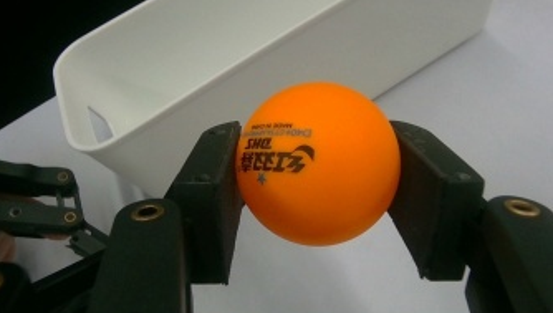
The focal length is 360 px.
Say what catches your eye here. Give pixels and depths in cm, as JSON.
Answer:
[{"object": "white bin", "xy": [285, 52], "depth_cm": 18.2}, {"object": "orange ball", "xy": [317, 174], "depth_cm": 7.7}]

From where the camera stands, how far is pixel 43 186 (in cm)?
18.4

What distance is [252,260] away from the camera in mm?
220

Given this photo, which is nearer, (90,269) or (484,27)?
(90,269)

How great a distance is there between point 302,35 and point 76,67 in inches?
5.70

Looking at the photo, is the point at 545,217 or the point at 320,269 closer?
the point at 545,217

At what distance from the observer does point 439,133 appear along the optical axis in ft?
0.755

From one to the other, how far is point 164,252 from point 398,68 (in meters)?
0.219

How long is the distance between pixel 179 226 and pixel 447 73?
243mm

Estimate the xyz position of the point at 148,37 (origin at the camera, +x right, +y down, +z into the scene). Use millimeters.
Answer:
(-85, -79, 240)

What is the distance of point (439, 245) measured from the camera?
0.076 metres

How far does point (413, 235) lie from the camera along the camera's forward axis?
0.085m

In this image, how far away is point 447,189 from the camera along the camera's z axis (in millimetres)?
71

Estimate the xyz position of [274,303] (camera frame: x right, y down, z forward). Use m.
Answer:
(-0.001, 0.083, 0.202)

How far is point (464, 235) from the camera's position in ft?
0.244

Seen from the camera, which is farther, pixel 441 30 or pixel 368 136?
pixel 441 30

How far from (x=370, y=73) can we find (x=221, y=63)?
0.378 ft

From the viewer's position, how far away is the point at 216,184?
7.4 cm
